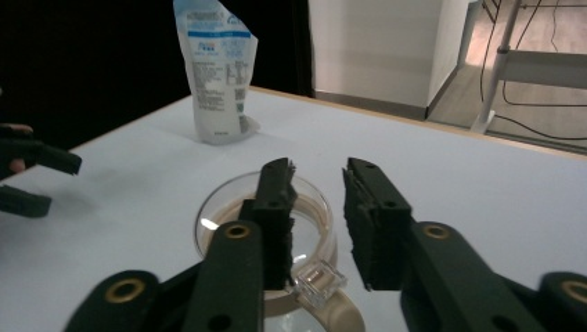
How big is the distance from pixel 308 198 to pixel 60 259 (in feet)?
0.89

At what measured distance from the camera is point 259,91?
593 mm

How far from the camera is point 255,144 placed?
435 millimetres

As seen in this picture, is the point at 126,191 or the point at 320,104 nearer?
the point at 126,191

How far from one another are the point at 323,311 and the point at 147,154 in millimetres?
389

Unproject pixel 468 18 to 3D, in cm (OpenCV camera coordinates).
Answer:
(115.6, -97.1, 195.2)

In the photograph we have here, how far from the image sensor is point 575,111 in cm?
161.4

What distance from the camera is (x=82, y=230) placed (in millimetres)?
327

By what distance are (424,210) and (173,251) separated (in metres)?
0.25

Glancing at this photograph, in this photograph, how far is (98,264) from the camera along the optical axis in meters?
0.29

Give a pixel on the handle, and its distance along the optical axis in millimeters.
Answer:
[326, 305], 137 millimeters

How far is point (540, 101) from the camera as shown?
1735 millimetres

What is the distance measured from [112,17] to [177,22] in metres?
0.57

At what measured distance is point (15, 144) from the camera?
31.9cm

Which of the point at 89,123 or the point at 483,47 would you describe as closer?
the point at 89,123

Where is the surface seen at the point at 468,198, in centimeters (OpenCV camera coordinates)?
(17.7, 3.2, 29.9)

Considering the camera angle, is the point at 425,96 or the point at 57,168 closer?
the point at 57,168

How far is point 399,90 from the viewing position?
168.0 cm
